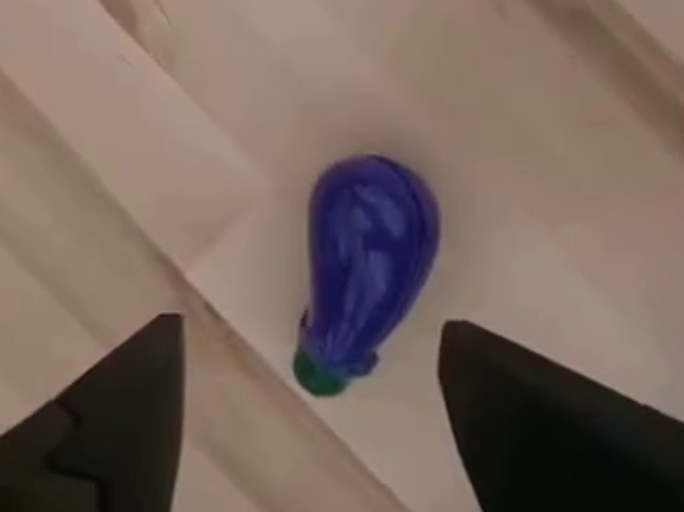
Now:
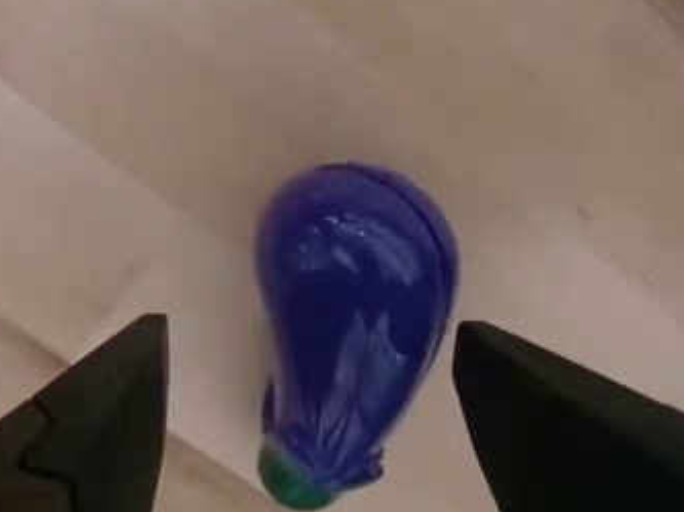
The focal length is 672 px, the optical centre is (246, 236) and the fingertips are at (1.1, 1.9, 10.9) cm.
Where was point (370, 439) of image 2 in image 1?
[365, 340]
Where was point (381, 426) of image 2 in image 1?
[372, 334]
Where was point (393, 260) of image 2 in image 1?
[393, 228]
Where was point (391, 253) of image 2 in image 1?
[393, 224]
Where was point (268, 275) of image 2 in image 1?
[313, 229]
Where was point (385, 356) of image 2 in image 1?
[374, 290]
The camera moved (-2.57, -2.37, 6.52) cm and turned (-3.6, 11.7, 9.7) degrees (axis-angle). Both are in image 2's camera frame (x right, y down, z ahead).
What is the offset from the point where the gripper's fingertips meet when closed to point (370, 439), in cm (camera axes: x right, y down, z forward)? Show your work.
Same point in image 1: (365, 340)
Lens distortion: small
Corrected for the turn = (365, 340) rotated by (3.6, -11.7, -9.7) degrees = (239, 286)
Parallax in y = 286 - 439 = -153 px
Pixels from centre = 286 - 236 = 50 px
Depth = (focal length * move down - pixels from centre * move ahead) / parallax = (672 * (-2.37) - 50 * 6.52) / (-153) = (-1592.64 - 326) / (-153) = -1918.64 / (-153) = 12.5 cm
Right of the camera = (x - centre x) * depth / focal length = (370 - 246) * 12.5 / 672 = 2.3 cm
Down from the camera = (y - centre y) * depth / focal length = (439 - 236) * 12.5 / 672 = 3.8 cm
From the fingertips = (right, down, depth) - fingertips = (2.3, 3.8, 12.5) - (1.1, 1.9, 10.9) = (1.2, 1.9, 1.6) cm
Would closing now pinch that exact spot? no
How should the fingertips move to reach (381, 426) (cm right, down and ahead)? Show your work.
Same point in image 1: (372, 334)
Lens distortion: small
Corrected for the turn = (372, 334) rotated by (3.6, -11.7, -9.7) degrees = (244, 279)
Parallax in y = 279 - 426 = -147 px
Pixels from centre = 279 - 236 = 43 px
Depth = (focal length * move down - pixels from centre * move ahead) / parallax = (672 * (-2.37) - 43 * 6.52) / (-147) = (-1592.64 - 280.36) / (-147) = -1873 / (-147) = 12.7 cm
Right of the camera = (x - centre x) * depth / focal length = (381 - 246) * 12.7 / 672 = 2.6 cm
Down from the camera = (y - centre y) * depth / focal length = (426 - 236) * 12.7 / 672 = 3.6 cm
From the fingertips = (right, down, depth) - fingertips = (2.6, 3.6, 12.7) - (1.1, 1.9, 10.9) = (1.5, 1.7, 1.8) cm
Would closing now pinch that exact spot? no
